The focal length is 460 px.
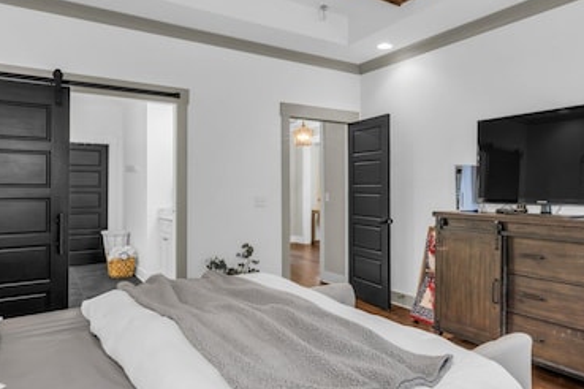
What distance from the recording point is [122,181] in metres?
7.31

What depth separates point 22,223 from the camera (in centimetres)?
375

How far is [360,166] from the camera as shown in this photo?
5.00 metres

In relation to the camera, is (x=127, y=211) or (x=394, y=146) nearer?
(x=394, y=146)

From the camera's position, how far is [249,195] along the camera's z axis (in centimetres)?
461

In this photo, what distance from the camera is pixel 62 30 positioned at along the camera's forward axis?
3863 millimetres

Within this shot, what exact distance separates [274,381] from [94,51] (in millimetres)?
3465

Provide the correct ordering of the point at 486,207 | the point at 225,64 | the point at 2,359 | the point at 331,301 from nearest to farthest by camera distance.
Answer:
the point at 2,359 → the point at 331,301 → the point at 486,207 → the point at 225,64

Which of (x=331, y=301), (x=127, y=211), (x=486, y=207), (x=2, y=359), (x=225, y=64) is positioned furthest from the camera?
(x=127, y=211)

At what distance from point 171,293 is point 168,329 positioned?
64cm

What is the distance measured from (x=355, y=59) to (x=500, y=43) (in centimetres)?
181

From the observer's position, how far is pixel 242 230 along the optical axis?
4572mm

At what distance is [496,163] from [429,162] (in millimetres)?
842

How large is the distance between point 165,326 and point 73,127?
248 inches

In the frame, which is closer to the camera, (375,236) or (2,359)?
(2,359)

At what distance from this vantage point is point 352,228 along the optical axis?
520 centimetres

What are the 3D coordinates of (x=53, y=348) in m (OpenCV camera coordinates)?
(-0.90, 0.60, 1.93)

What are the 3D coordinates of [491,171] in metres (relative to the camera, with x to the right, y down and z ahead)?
(1.65, -0.19, 3.55)

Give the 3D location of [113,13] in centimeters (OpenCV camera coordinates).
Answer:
(-143, -148, 402)

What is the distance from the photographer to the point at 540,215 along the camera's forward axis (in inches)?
112

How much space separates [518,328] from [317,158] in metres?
7.11

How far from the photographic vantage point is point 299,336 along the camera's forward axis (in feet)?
5.75
